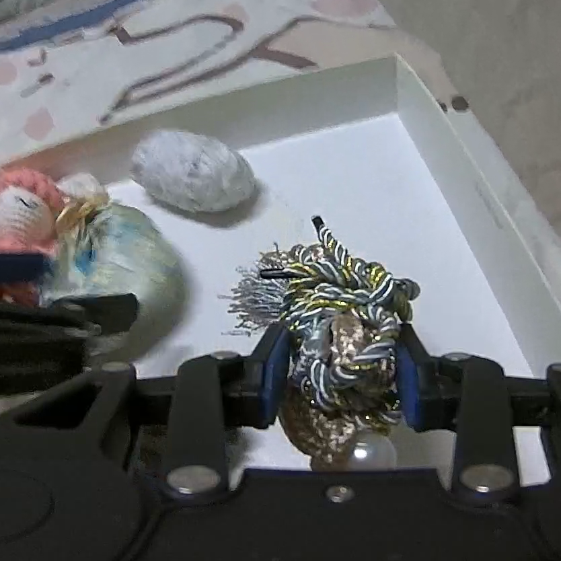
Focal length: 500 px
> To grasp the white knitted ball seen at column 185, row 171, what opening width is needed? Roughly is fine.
Roughly 5 centimeters.
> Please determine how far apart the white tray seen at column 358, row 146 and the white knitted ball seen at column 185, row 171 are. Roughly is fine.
Roughly 12 centimeters.
